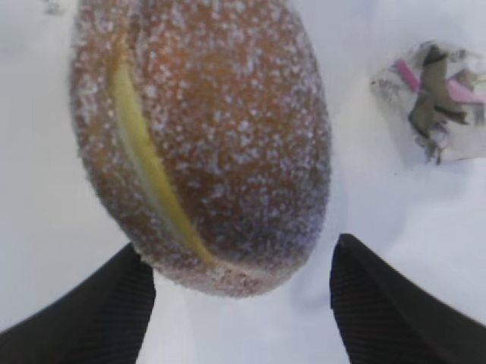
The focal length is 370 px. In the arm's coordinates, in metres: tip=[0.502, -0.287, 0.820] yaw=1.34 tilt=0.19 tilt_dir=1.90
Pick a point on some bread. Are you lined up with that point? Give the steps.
Bread: at (200, 113)
Going straight down, the gripper lands at: (240, 245)
Gap right in the image ≈ -0.013 m
Gap up in the image ≈ 0.048 m
Image right, in the arm's axes = (cos(yaw), sin(yaw)) = (cos(1.34), sin(1.34)) = (0.229, 0.973)
Image up, in the arm's axes = (-sin(yaw), cos(yaw)) = (-0.973, 0.229)
Move = gap right × image right + gap up × image up = -0.013 × (0.229, 0.973) + 0.048 × (-0.973, 0.229) = (-0.050, -0.002) m
Goal = tip + move = (0.502, -0.287) + (-0.050, -0.002) = (0.452, -0.289) m
Length of the move = √((-0.050)² + (-0.002)²) = 0.050 m
Lined up (within 0.02 m)? 0.050 ≥ 0.02, so no
